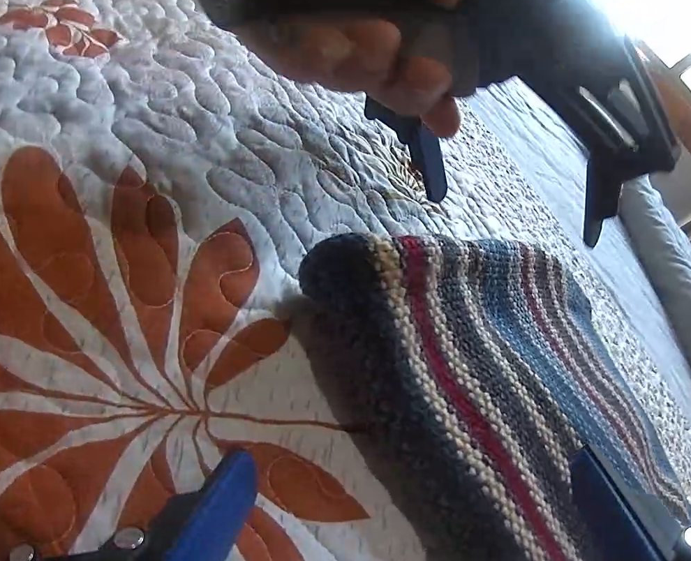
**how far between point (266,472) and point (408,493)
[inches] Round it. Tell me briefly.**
Going straight from point (266,472) to point (408,493) covers 2 inches.

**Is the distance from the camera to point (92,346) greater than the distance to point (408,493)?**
no

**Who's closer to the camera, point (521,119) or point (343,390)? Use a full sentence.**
Comparing point (521,119) and point (343,390), the smaller distance from the camera belongs to point (343,390).

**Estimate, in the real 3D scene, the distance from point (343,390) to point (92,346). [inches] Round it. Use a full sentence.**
Taking depth into account, point (343,390) and point (92,346) are 4 inches apart.

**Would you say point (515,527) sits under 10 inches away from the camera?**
yes

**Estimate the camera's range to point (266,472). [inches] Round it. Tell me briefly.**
Judging by eye, point (266,472) is 5 inches from the camera.

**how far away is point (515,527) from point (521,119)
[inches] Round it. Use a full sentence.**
A straight line from point (521,119) to point (515,527) would be 33 inches long.

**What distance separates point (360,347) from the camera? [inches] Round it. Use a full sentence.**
Seen from the camera, point (360,347) lies at a depth of 6 inches.

